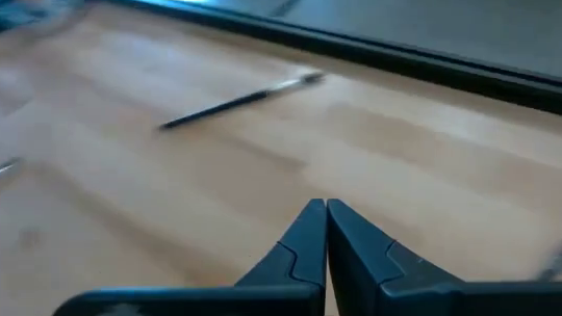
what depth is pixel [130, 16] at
472 mm.
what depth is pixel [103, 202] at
272 mm.
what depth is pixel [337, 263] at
86 mm.
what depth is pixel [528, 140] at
239 mm.
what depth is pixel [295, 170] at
259 mm.
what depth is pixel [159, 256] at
233 mm.
